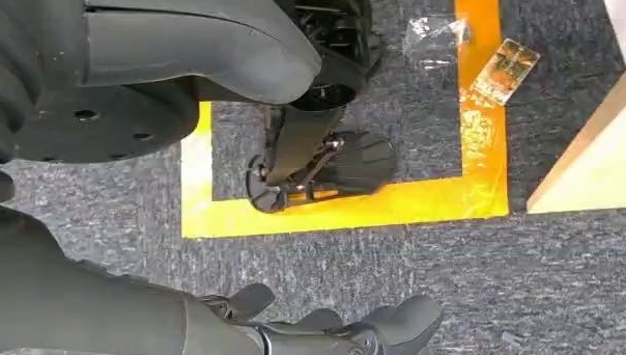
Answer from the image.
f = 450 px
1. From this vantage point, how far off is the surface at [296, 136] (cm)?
40.3 cm.
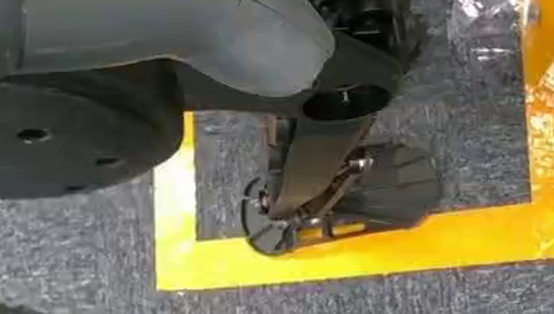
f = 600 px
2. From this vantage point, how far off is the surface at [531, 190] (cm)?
59.7 cm.
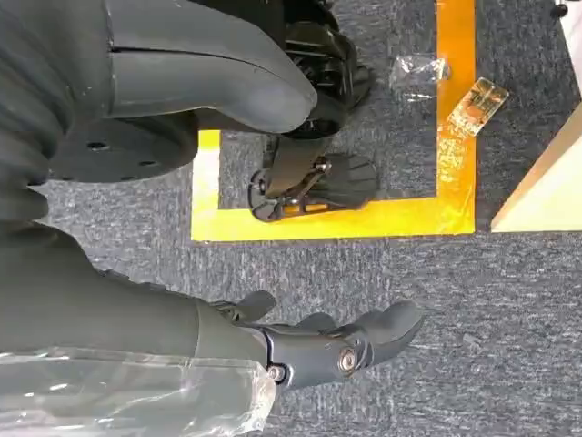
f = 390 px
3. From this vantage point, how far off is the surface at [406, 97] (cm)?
64.3 cm.
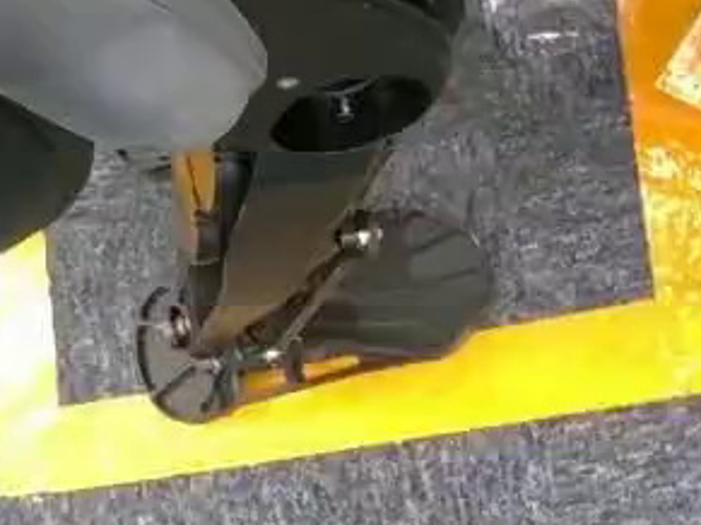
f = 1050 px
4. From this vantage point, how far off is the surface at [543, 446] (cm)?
62.1 cm.
